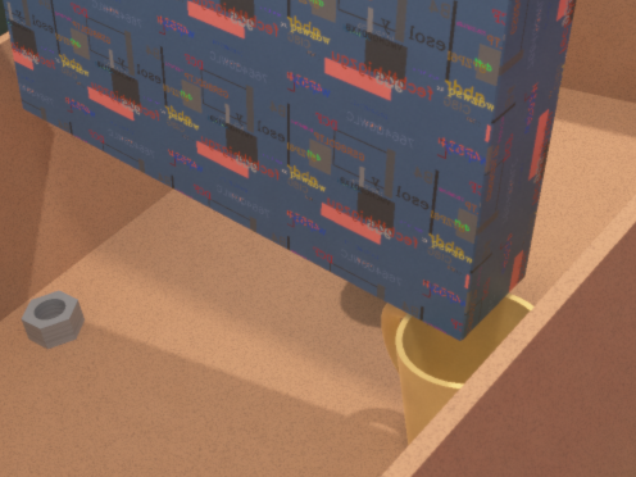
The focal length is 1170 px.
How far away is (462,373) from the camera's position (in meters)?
0.598

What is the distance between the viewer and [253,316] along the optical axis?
2.319 feet

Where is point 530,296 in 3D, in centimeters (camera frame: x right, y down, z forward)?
(12.2, 3.4, 68.8)

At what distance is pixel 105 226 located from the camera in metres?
0.789

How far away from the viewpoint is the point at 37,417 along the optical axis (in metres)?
0.658

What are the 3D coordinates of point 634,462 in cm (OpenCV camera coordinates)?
(14.4, 10.3, 54.6)

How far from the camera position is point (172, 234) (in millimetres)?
788

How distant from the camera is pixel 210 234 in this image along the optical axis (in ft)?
2.567

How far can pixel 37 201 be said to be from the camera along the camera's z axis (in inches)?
28.87

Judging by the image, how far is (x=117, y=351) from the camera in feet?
2.283

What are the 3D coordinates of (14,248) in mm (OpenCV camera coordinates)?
(-193, 6, 728)

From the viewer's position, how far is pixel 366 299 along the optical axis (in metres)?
0.706
